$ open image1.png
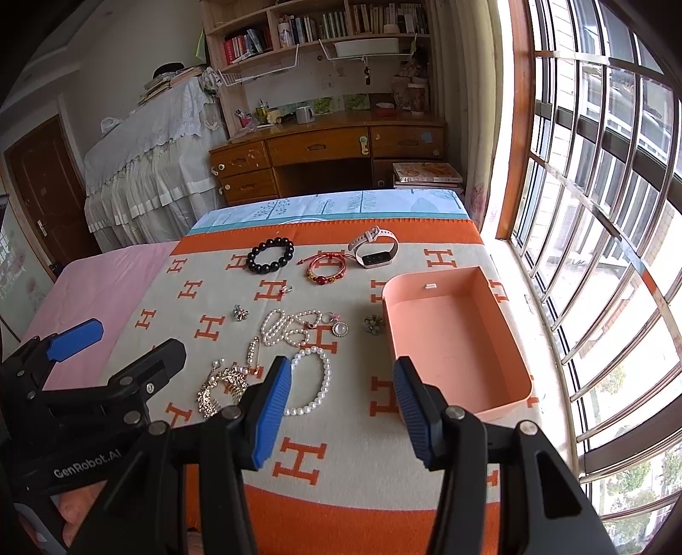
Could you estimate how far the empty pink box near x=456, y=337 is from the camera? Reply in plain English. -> In camera coordinates, the empty pink box near x=456, y=337 has a depth of 28.5 cm.
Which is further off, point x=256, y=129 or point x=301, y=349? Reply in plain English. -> When point x=256, y=129 and point x=301, y=349 are compared by camera distance, the farther is point x=256, y=129.
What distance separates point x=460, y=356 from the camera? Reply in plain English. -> Looking through the camera, point x=460, y=356 is about 26.8 cm away.
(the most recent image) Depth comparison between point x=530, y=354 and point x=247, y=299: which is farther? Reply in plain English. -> Comparing point x=530, y=354 with point x=247, y=299, the object at greater depth is point x=530, y=354.
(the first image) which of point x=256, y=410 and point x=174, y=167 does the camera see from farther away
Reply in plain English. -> Of point x=256, y=410 and point x=174, y=167, the one with the larger depth is point x=174, y=167.
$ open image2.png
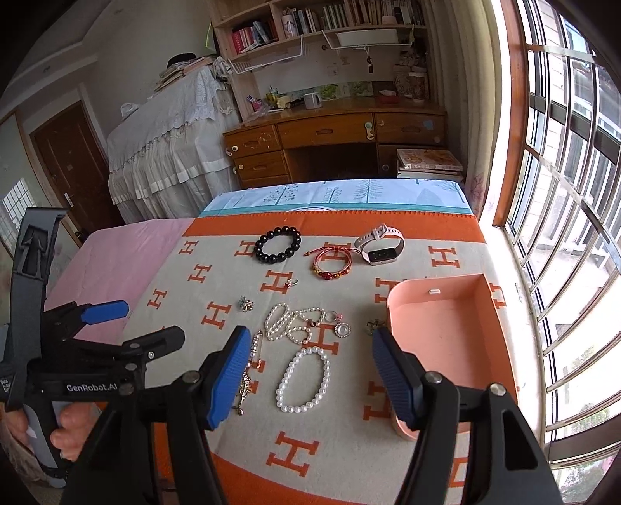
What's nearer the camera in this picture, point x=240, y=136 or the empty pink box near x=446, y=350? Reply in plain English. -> Of point x=240, y=136 and the empty pink box near x=446, y=350, the lower depth value goes to the empty pink box near x=446, y=350.
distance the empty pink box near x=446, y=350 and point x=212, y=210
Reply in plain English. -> In the real scene, the empty pink box near x=446, y=350 and point x=212, y=210 are separated by 62.2 cm, point to point.
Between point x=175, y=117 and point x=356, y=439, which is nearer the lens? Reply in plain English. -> Between point x=356, y=439 and point x=175, y=117, the one more in the foreground is point x=356, y=439.
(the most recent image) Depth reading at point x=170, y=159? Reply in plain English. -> Point x=170, y=159 appears at a camera distance of 125.0 cm.
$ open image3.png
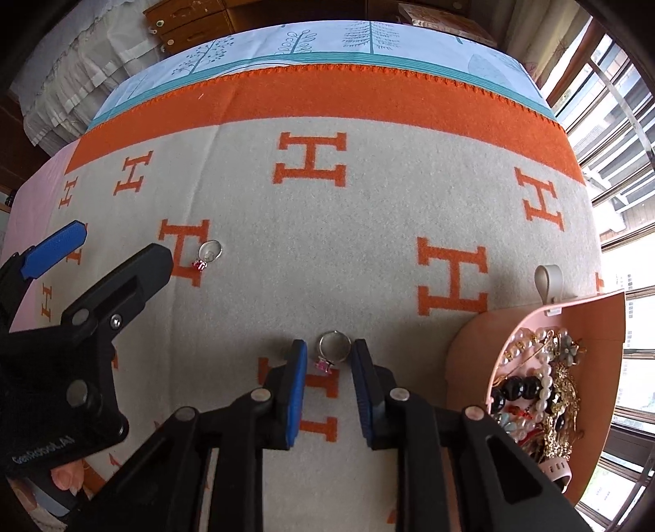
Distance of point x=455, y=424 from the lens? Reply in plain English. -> Measured from the camera, point x=455, y=424 is 6.5 cm away.
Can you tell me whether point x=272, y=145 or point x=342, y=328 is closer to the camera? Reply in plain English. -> Looking at point x=272, y=145 and point x=342, y=328, what sits nearer the lens is point x=342, y=328.
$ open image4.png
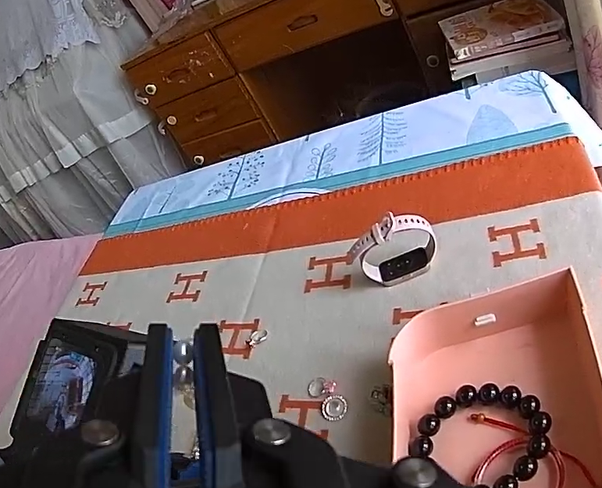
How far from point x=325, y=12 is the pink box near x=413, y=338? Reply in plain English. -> The pink box near x=413, y=338 and point x=325, y=12 are 101.1 cm apart.
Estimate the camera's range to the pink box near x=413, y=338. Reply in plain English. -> Looking through the camera, the pink box near x=413, y=338 is about 31.5 cm away.
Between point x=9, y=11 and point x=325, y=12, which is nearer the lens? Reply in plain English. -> Comparing how far point x=325, y=12 and point x=9, y=11 are from the camera, the nearer is point x=325, y=12.
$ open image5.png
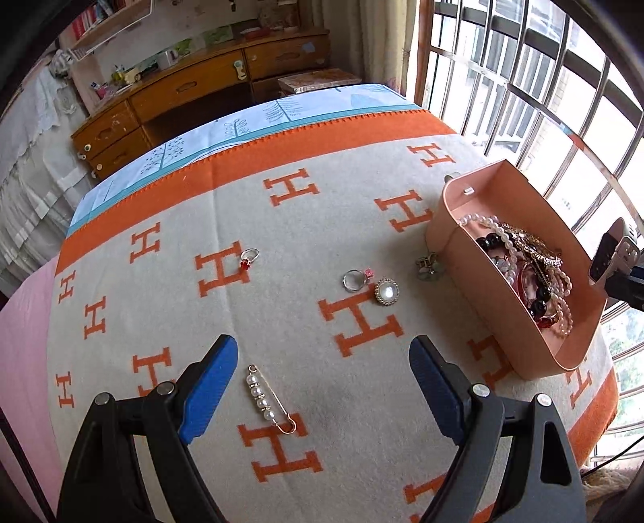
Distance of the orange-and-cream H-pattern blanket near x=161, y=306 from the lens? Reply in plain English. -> From where the picture was taken, the orange-and-cream H-pattern blanket near x=161, y=306 is about 18.5 cm away.
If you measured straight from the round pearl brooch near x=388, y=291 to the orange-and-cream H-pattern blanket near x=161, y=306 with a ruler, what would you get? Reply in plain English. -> Between the round pearl brooch near x=388, y=291 and the orange-and-cream H-pattern blanket near x=161, y=306, the distance is 19.1 cm.
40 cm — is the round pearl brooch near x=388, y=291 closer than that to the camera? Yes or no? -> yes
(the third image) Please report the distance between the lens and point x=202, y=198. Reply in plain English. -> Point x=202, y=198 has a depth from the camera of 14.9 cm.
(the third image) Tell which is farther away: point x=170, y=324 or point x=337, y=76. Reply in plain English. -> Ranking point x=170, y=324 and point x=337, y=76 by depth, the farther comes out as point x=337, y=76.
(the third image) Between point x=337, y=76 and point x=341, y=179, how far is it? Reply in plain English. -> Straight-line distance, point x=341, y=179 to point x=337, y=76: 11.3 cm.
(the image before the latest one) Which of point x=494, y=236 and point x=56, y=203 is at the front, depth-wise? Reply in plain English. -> Comparing point x=494, y=236 with point x=56, y=203, the nearer to the camera is point x=494, y=236.
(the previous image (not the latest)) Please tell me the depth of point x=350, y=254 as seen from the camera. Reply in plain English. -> Along the camera's viewing axis, point x=350, y=254 is 39.2 cm out.
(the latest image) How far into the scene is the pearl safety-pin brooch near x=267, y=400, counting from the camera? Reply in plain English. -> The camera is separated from the pearl safety-pin brooch near x=267, y=400 by 14.7 cm.
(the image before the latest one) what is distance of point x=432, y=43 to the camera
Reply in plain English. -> Point x=432, y=43 sits 108.8 cm from the camera.
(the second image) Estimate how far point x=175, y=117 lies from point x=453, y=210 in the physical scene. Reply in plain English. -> The real-world distance between point x=453, y=210 and point x=175, y=117 is approximately 162.9 cm.
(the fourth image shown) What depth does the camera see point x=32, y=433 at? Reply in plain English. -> Measured from the camera, point x=32, y=433 is 19.8 cm away.
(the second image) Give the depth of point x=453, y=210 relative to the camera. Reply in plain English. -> Relative to the camera, point x=453, y=210 sits at a depth of 39.8 cm.
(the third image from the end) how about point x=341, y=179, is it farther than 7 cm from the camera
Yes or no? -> yes
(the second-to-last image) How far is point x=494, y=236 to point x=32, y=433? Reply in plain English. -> The vector from point x=494, y=236 to point x=32, y=433 has a length of 36.6 cm.
